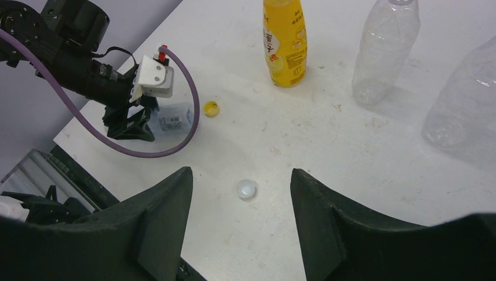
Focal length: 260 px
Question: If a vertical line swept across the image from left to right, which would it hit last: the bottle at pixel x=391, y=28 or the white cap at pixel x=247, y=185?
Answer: The bottle.

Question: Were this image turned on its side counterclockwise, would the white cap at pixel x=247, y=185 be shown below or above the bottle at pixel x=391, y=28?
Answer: Below.

